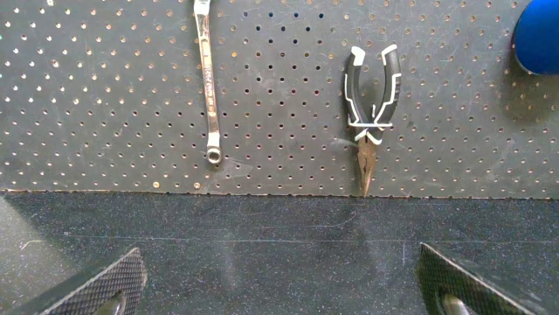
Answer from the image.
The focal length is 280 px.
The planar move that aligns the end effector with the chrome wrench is 0.087 metres left and 0.070 metres up.
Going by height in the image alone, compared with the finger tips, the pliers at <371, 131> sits higher.
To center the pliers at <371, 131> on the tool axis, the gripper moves 0.089 metres right and 0.033 metres down.
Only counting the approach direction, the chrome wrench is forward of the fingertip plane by 0.236 metres.
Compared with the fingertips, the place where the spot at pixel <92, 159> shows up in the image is higher.
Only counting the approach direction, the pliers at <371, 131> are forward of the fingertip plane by 0.214 metres.
